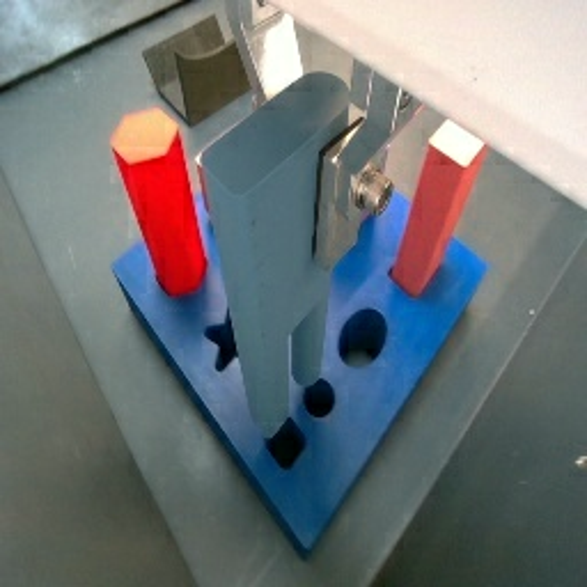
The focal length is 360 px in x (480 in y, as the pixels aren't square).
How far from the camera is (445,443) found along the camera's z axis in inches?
11.29

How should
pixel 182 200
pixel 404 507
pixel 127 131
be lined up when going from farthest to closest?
pixel 404 507, pixel 182 200, pixel 127 131

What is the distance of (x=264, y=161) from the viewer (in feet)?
0.39

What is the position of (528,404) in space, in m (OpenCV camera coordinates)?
(0.167, 0.056, 0.246)

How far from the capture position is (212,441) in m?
0.29

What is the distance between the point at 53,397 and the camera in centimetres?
26.6

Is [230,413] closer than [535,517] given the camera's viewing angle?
No

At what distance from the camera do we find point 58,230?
386mm

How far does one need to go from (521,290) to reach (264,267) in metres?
0.32

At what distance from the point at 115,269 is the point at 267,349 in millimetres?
189

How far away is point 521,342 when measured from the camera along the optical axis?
0.33 metres

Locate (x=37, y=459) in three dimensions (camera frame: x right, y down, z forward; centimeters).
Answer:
(-16.0, 7.9, 22.8)

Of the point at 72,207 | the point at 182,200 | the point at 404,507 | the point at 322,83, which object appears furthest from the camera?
the point at 72,207

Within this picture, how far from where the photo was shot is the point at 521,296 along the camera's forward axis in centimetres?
35.0

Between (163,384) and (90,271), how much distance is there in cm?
13.1

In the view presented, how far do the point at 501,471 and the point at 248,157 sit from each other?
210mm

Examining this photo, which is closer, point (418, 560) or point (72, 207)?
point (418, 560)

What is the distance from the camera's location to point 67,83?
1.673 ft

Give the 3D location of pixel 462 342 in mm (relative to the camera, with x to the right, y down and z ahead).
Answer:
(160, 32, 327)

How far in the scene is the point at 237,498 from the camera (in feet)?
0.88

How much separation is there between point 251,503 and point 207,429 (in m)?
0.06

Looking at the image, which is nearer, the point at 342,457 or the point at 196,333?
the point at 342,457

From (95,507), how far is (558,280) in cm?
43.3
